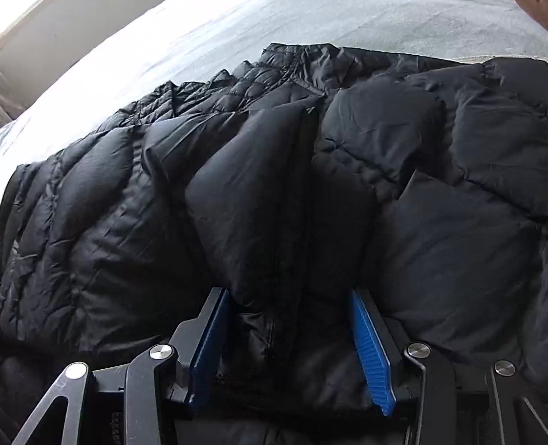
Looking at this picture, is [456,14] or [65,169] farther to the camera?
[456,14]

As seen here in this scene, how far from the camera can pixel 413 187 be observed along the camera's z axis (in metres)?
0.119

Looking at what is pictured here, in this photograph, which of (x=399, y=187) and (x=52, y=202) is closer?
(x=399, y=187)

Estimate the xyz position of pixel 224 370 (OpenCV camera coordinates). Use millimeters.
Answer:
(-19, 55, 103)

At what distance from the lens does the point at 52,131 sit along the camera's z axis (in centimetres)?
48.3

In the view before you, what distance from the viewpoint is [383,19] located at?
29.3 centimetres

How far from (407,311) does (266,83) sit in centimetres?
21.6

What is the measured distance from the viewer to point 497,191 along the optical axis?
0.106 metres

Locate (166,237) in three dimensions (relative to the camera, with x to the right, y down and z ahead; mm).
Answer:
(-46, 7, 123)

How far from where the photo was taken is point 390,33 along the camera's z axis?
0.268m

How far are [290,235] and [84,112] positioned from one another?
20.64 inches

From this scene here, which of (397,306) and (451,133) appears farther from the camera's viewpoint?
(451,133)

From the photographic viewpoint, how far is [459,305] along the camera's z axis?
0.290 ft

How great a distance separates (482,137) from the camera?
0.120 m

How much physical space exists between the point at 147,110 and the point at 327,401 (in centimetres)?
30.3

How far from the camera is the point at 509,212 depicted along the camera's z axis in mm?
101

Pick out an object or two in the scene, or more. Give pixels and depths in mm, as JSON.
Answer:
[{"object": "jacket", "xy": [460, 216], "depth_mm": 105}]

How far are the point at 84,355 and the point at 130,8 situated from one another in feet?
7.558
